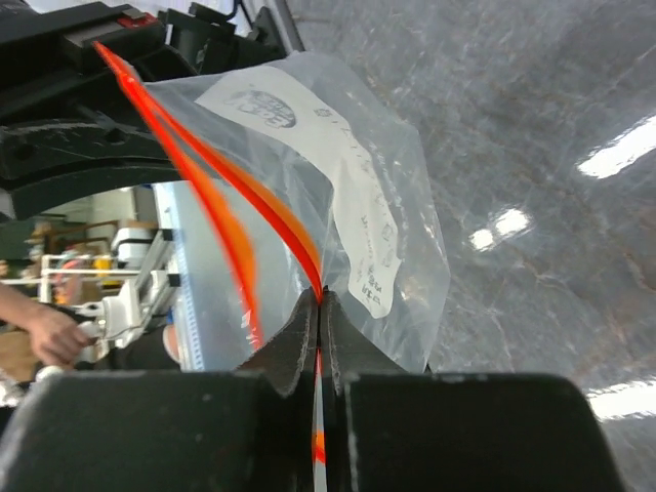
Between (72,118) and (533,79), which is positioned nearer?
(72,118)

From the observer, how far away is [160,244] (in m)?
0.88

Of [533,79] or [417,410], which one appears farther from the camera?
[533,79]

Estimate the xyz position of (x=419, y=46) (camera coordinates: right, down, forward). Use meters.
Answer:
(0.082, -0.174, 0.346)

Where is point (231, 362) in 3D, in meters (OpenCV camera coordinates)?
(-0.150, 0.183, 0.633)

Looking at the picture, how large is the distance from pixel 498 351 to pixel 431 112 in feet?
0.65

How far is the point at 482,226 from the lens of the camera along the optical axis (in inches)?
11.74

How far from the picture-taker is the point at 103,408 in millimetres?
32

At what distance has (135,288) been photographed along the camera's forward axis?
3.325ft

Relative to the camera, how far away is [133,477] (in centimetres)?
2.9

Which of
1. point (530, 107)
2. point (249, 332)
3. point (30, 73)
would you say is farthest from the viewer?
point (249, 332)

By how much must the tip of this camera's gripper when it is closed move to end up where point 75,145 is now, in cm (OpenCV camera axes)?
(-10.0, -6.2, 1.2)

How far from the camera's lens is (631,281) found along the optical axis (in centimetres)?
22.5

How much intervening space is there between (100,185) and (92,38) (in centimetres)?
6.2

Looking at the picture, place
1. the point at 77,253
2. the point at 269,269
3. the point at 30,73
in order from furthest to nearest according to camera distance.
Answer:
the point at 77,253 > the point at 269,269 > the point at 30,73

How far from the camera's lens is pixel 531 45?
0.27 metres

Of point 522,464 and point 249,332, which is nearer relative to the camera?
point 522,464

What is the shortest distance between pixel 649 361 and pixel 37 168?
31.3 centimetres

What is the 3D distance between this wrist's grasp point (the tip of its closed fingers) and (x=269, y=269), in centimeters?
39.6

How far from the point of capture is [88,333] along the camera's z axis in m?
0.92

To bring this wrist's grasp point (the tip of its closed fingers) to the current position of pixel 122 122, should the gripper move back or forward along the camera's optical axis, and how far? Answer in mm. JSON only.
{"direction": "forward", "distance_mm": 26}

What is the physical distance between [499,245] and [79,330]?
0.94m

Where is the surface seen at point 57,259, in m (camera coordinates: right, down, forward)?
(-2.308, 0.111, 3.416)

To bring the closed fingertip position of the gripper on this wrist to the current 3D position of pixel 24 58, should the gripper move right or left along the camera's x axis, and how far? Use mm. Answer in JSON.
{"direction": "left", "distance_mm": 115}

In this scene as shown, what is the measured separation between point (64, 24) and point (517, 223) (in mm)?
276

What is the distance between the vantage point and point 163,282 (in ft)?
2.78
